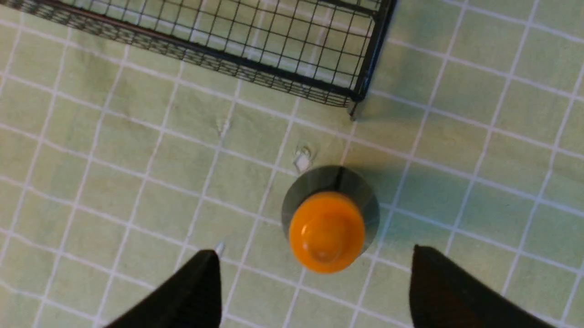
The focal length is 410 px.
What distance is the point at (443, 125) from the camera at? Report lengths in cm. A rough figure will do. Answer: 32 cm.
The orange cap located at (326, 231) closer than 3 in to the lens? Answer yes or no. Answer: No.
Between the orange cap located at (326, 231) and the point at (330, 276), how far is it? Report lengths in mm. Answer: 145 mm.
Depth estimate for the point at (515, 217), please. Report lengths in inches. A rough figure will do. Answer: 12 in.
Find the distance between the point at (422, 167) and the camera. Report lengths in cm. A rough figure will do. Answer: 32 cm.
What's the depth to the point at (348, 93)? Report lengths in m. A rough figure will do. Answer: 0.21 m.
